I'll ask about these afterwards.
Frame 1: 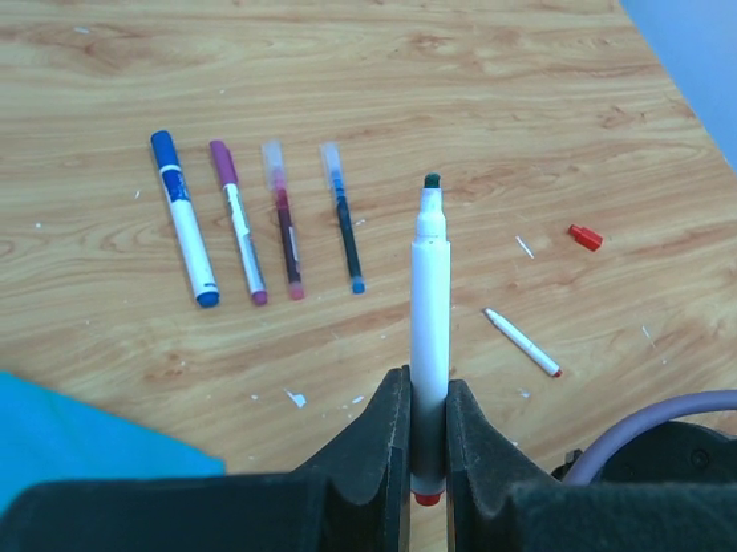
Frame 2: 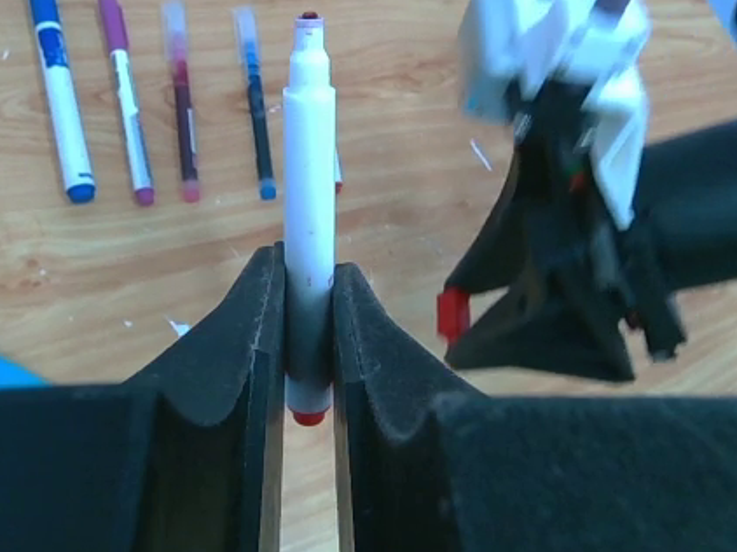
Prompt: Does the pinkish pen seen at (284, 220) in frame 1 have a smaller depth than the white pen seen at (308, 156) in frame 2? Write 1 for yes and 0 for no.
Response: 0

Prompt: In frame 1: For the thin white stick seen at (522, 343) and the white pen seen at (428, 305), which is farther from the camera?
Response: thin white stick

